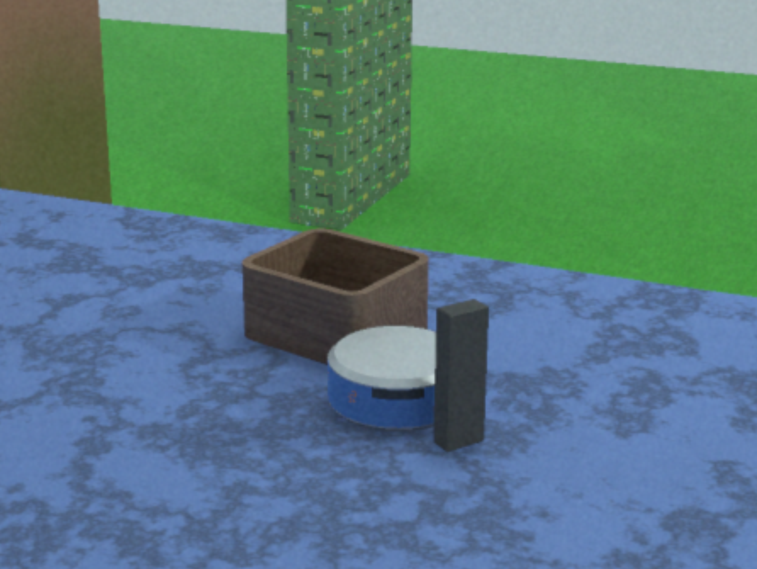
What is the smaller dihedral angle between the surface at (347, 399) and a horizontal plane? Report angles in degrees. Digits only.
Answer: 90
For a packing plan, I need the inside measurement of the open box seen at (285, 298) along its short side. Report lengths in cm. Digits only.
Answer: 8
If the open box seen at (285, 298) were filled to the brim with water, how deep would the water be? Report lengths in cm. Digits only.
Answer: 5
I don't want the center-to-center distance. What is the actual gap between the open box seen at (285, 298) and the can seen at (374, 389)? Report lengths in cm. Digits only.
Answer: 1
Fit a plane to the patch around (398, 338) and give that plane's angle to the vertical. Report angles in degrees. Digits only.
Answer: 90
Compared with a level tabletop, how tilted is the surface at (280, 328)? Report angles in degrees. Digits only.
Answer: 90
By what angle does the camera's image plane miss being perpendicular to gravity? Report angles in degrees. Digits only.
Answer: 68
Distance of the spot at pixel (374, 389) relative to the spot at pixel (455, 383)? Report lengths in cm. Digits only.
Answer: 5
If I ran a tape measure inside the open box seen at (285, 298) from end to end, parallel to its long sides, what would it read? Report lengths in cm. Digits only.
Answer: 9
